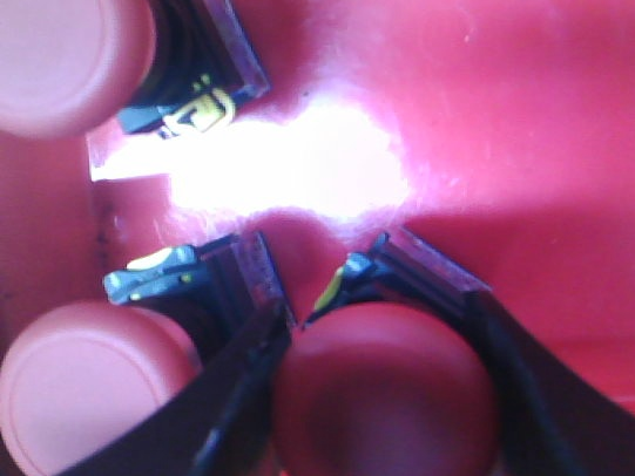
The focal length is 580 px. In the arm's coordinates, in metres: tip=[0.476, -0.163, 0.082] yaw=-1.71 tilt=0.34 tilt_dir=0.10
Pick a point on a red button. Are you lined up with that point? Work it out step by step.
Red button: pixel (385, 392)
Spot straight below the gripper: (386, 342)
Offset right in the image: about 0.002 m
Offset up in the image: about 0.002 m
Image right, in the arm's axes = (cos(yaw), sin(yaw)) = (cos(-1.71), sin(-1.71)) = (-0.139, -0.990)
Image up, in the arm's axes = (-sin(yaw), cos(yaw)) = (0.990, -0.139)
Move = offset right * image right + offset up * image up = 0.002 * (-0.139, -0.990) + 0.002 * (0.990, -0.139) = (0.002, -0.002) m
New position = tip + move = (0.476, -0.163) + (0.002, -0.002) = (0.478, -0.165) m
Distance to move = sqrt(0.002^2 + (-0.002)^2) = 0.003 m
Lined up (within 0.02 m)? 0.003 < 0.02, so yes
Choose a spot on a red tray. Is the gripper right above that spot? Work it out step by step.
Red tray: pixel (562, 92)
Spot straight below the gripper: (386, 342)
Offset right in the image: about 0.047 m
Offset up in the image: about 0.055 m
Image right, in the arm's axes = (cos(yaw), sin(yaw)) = (cos(-1.71), sin(-1.71)) = (-0.139, -0.990)
Image up, in the arm's axes = (-sin(yaw), cos(yaw)) = (0.990, -0.139)
Move = offset right * image right + offset up * image up = 0.047 * (-0.139, -0.990) + 0.055 * (0.990, -0.139) = (0.048, -0.054) m
New position = tip + move = (0.476, -0.163) + (0.048, -0.054) = (0.524, -0.217) m
Distance to move = sqrt(0.048^2 + (-0.054)^2) = 0.072 m
Lined up (within 0.02 m)? 0.072 >= 0.02, so no
